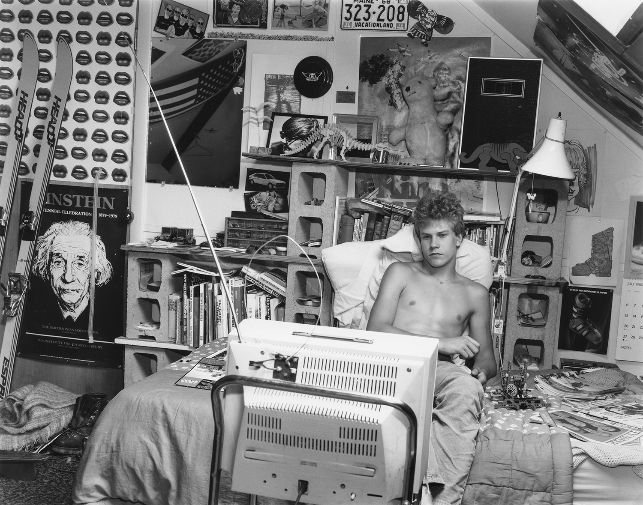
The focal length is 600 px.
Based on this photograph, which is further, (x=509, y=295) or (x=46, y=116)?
(x=46, y=116)

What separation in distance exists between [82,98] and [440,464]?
269 cm

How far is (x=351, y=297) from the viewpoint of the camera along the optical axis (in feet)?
9.25

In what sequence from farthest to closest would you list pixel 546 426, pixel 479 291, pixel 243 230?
pixel 243 230
pixel 479 291
pixel 546 426

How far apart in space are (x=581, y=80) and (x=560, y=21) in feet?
1.32

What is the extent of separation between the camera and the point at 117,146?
3.32 meters

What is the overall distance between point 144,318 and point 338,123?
1.47m

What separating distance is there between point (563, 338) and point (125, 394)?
214cm

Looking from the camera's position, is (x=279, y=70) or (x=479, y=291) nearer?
(x=479, y=291)

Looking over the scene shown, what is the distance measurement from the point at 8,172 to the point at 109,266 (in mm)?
709

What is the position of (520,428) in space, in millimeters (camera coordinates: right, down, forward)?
(657, 584, 1989)

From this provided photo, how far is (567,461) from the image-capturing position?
6.04 feet

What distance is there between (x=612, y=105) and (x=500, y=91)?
1.60 ft

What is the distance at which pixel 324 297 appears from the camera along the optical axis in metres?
2.98

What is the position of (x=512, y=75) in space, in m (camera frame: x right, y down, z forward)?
(0.88, -0.82, 2.79)

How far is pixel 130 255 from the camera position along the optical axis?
312cm

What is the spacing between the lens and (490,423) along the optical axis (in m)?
2.03

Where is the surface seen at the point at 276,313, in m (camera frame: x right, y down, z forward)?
(-0.23, 0.31, 3.06)

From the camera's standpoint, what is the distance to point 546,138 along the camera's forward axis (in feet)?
8.24

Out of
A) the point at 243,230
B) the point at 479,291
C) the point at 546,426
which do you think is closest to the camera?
the point at 546,426

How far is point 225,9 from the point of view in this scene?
320cm

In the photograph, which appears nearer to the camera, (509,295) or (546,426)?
(546,426)

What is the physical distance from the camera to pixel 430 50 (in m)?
3.01
